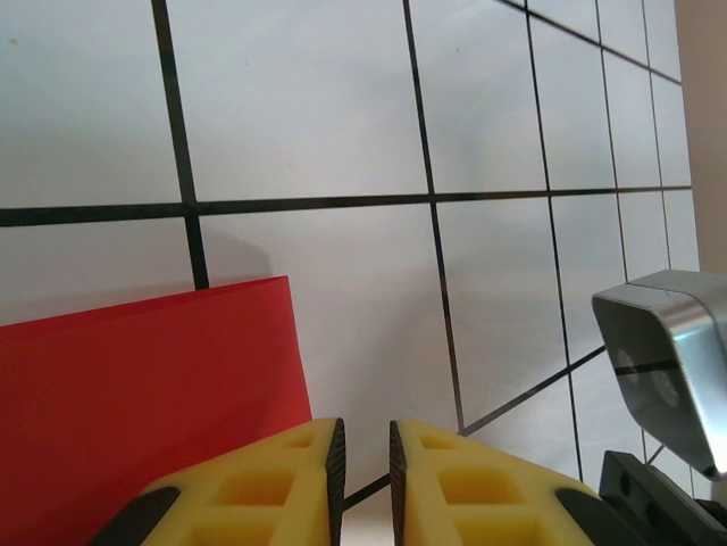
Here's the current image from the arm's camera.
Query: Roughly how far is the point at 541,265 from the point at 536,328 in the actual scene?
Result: Roughly 3.4 centimetres
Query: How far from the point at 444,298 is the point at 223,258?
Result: Roughly 9.7 centimetres
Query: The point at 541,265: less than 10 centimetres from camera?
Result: No
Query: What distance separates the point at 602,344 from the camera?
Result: Roughly 28.6 centimetres
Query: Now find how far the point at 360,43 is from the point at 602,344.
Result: Roughly 23.5 centimetres
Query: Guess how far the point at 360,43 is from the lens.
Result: Roughly 16.4 centimetres
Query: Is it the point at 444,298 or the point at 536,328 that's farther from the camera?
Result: The point at 536,328
